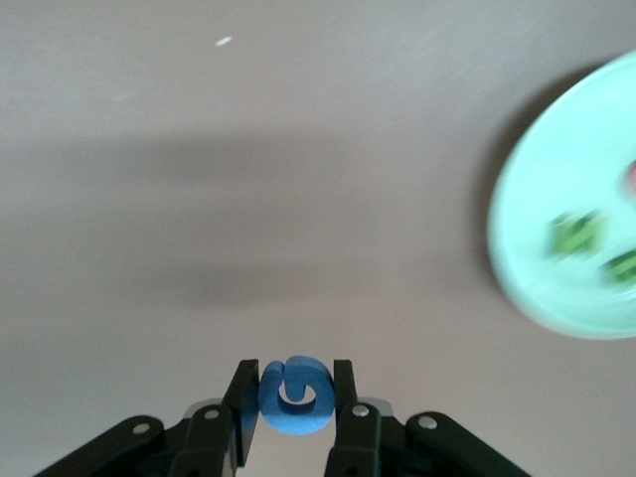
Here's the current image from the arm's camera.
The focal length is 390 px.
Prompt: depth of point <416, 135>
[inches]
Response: Around 10.4 inches.

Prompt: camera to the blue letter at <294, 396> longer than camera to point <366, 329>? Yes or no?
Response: no

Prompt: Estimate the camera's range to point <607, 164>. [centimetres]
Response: About 26.6 centimetres from the camera.

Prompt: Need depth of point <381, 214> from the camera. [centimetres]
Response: It's roughly 28.3 centimetres from the lens.

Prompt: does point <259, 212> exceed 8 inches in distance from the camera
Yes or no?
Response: yes

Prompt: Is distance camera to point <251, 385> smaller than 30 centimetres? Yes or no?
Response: yes

